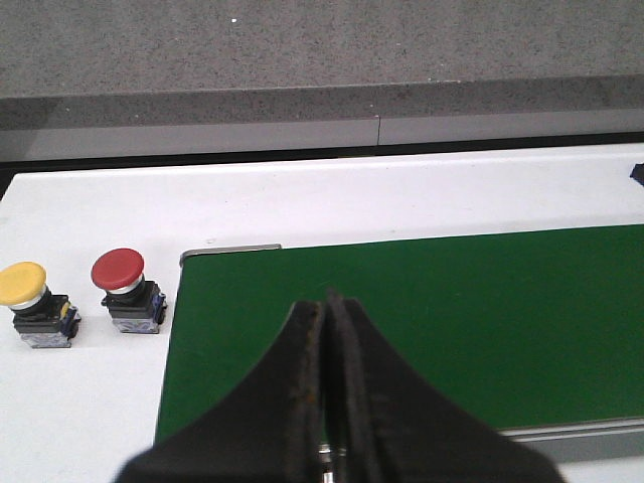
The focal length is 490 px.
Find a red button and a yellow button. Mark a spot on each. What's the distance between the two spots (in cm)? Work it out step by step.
Red button: pixel (117, 269), depth ≈ 37.1 cm
Yellow button: pixel (21, 279), depth ≈ 36.6 cm
Difference in the image plane ≈ 6.8 cm
Depth difference = 37.1 - 36.6 = 0.5 cm
Total distance = √(difference in the image plane² + depth difference²) = √(6.8² + 0.5²) = 6.8 cm
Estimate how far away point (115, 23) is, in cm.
59.9
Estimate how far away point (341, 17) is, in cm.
60.0
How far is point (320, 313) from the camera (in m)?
0.10
